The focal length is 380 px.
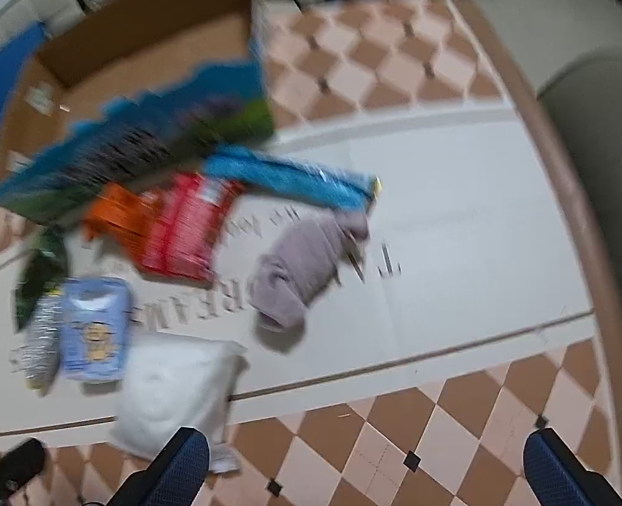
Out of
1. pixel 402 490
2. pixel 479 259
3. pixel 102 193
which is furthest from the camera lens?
pixel 102 193

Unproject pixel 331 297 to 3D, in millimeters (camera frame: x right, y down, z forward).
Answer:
(17, 36, 307)

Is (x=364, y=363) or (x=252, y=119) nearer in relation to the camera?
(x=364, y=363)

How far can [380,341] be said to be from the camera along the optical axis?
0.947 feet

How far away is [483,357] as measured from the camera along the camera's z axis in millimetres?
271

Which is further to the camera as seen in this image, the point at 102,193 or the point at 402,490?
the point at 102,193

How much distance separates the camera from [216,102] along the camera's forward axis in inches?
12.60

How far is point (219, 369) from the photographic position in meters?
0.295

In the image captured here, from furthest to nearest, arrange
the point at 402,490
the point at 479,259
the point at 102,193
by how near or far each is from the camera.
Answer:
1. the point at 102,193
2. the point at 479,259
3. the point at 402,490

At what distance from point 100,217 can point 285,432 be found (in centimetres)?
27.0

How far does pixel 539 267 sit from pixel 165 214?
1.120 feet

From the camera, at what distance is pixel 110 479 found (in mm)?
278

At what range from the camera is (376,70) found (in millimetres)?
380

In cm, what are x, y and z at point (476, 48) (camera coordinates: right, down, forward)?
(18.3, -25.7, 37.7)

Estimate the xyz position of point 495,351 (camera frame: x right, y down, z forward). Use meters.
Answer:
(0.149, 0.076, 0.271)

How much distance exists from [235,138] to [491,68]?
29.1 cm

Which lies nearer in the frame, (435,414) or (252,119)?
(435,414)

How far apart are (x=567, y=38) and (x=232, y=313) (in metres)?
1.879

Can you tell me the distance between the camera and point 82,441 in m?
0.294

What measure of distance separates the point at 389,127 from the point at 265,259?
178 millimetres

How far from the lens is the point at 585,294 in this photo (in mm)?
270

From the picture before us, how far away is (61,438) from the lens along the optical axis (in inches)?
11.75

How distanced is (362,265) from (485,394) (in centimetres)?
14.7
